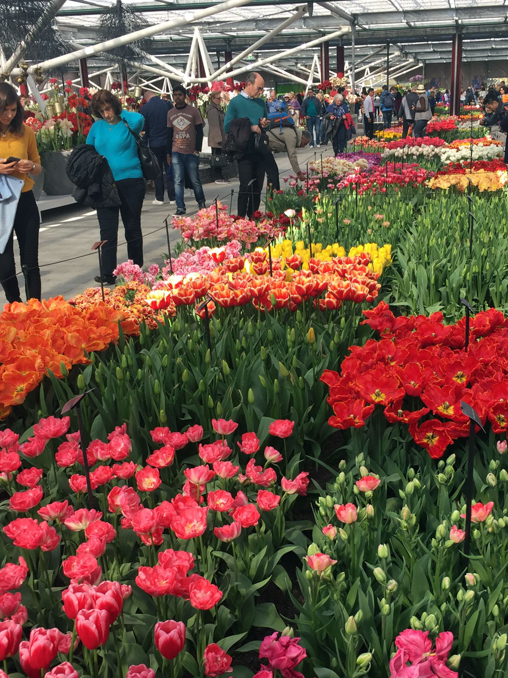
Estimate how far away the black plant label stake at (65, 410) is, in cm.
179.8
